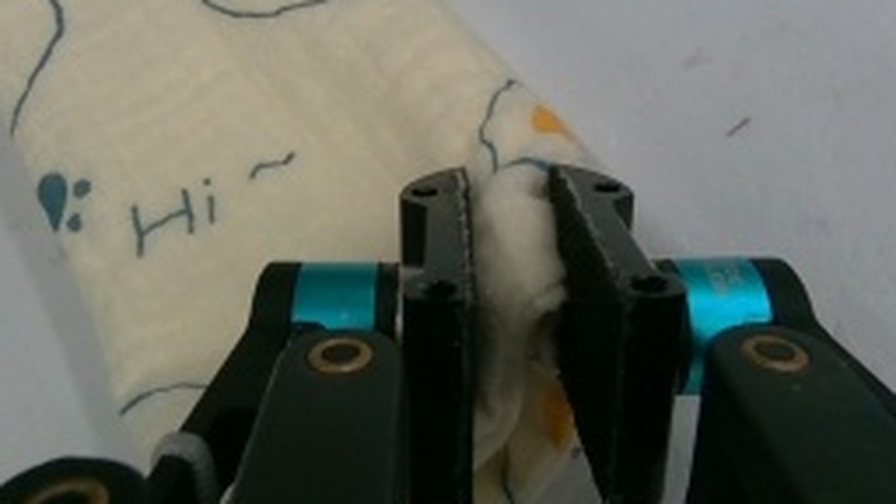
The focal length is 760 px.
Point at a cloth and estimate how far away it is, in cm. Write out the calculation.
Pixel: (236, 75)
Endpoints: (48, 213), (447, 11)
Span in the image = √((447 − 48)² + (213 − 11)²) = 447 px
True span ≈ 7.0 cm
Distance from the camera = focal length × true span / span in the image = 760 × 7.0 / 447 = 11.9 cm
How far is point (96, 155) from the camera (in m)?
0.122
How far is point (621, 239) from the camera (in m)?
0.079
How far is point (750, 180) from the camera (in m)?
0.114
